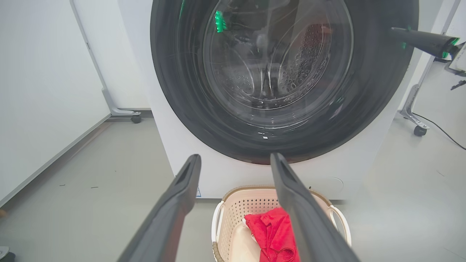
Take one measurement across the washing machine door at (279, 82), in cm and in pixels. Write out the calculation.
Actual size ≈ 42.8 cm
Opposite edges: (159, 82), (400, 82)
Size in pixels = 400 − 159 = 241 px
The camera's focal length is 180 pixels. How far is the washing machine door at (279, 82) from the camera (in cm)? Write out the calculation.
Depth = focal length × actual size / size in pixels = 180 × 42.8 / 241 = 32.0 cm
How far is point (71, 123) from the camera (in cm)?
80.9
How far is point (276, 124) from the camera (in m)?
0.38
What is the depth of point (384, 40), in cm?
27.2
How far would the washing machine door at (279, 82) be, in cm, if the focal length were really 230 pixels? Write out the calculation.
Depth = focal length × actual size / size in pixels = 230 × 42.8 / 241 = 40.8 cm
